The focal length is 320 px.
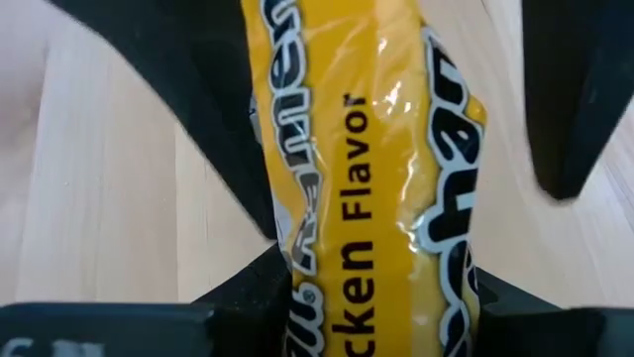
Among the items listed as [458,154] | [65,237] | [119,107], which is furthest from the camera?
[119,107]

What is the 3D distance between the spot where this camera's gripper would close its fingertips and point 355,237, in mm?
57

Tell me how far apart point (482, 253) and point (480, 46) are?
12.7 cm

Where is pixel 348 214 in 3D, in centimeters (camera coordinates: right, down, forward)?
(0.5, 0.5, 5.3)

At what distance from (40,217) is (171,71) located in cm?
19.1

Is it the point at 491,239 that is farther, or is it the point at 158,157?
the point at 158,157

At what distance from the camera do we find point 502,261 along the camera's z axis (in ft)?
0.521

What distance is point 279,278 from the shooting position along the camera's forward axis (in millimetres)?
68

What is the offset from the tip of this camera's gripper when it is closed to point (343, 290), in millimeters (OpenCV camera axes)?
(-6, 0, -54)

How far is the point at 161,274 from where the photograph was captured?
0.172 metres

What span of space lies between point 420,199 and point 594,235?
16.3 cm

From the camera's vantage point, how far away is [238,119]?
0.070m

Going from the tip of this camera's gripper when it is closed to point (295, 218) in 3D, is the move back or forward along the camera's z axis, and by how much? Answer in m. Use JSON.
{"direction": "back", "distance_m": 0.051}

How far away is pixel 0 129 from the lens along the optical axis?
211mm

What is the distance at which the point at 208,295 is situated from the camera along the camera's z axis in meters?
0.062

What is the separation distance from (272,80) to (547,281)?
0.167 meters

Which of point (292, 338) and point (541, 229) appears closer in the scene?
point (292, 338)

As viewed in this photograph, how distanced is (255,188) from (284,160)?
19mm

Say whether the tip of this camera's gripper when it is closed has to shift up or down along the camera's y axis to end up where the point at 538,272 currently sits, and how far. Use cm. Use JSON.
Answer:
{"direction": "down", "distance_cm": 2.5}

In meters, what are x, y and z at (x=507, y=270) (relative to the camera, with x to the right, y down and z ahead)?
(0.093, 0.044, 0.157)

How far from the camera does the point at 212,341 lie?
36 mm

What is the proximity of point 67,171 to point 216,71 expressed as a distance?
0.618 ft

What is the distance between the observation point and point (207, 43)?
0.211 feet

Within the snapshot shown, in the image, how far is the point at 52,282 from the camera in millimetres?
176

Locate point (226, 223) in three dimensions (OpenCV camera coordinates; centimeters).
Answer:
(-5.2, 2.3, 17.7)

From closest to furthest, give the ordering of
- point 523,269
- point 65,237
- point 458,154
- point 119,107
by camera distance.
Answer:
point 458,154, point 523,269, point 65,237, point 119,107

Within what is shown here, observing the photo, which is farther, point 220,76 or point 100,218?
point 100,218
